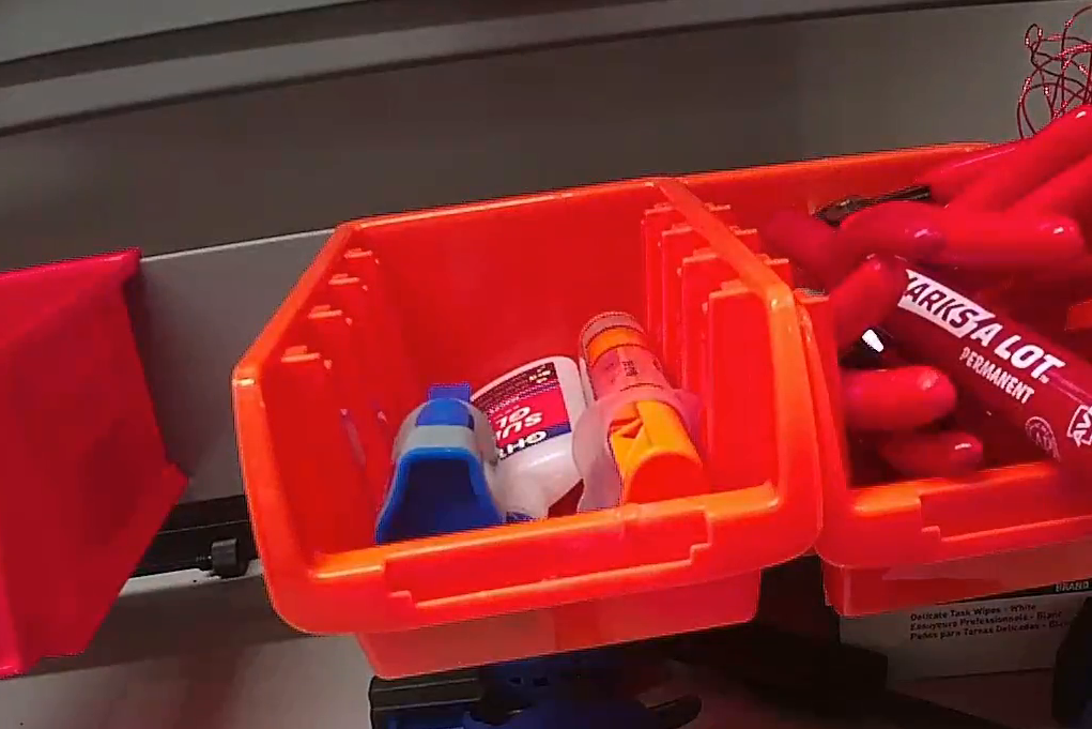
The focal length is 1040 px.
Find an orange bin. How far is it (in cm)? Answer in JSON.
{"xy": [418, 301], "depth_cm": 31.9}
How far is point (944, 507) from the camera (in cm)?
20.0
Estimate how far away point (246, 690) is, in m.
0.377
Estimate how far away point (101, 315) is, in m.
0.282
